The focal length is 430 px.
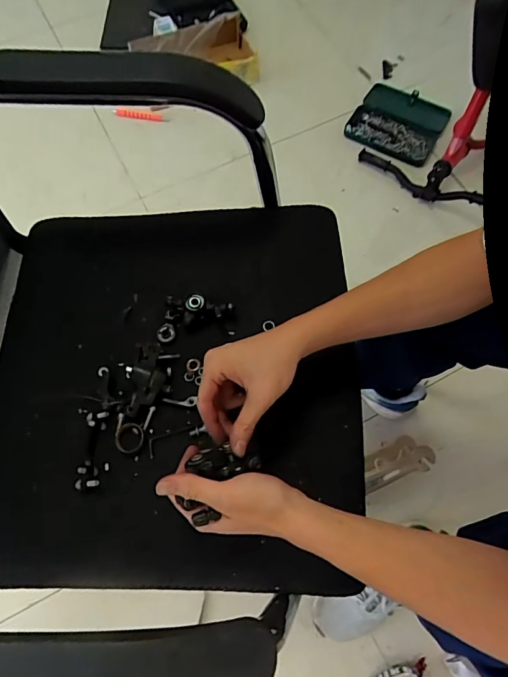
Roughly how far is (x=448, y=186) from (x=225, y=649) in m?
1.13

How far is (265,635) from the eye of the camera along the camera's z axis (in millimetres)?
280

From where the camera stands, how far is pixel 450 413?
91.2 centimetres

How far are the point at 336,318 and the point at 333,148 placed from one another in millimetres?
952

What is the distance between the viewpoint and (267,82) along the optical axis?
50.30 inches

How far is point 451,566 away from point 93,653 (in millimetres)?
255

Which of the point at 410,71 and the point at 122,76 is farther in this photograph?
the point at 410,71

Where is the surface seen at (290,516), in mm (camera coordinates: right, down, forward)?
(30, 144, 345)

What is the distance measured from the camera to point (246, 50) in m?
1.27

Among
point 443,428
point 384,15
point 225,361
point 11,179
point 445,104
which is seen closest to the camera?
point 225,361

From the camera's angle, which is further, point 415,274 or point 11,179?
point 11,179

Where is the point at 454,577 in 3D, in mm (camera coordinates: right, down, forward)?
(151, 180, 321)

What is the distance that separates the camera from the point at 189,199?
1243 millimetres

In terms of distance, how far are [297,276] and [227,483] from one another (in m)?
0.30

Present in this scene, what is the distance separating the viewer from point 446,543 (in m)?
0.35

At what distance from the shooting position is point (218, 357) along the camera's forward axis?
0.40 m

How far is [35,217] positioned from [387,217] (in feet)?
3.18

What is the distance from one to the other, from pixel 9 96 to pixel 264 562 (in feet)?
1.74

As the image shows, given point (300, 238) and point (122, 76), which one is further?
point (300, 238)

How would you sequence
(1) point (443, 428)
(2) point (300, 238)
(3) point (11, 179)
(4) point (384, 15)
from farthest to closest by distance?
(4) point (384, 15)
(3) point (11, 179)
(1) point (443, 428)
(2) point (300, 238)

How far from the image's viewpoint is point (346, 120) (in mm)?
1223

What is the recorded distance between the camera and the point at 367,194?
1136mm

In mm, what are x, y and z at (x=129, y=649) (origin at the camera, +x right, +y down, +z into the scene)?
(-71, 177, 243)
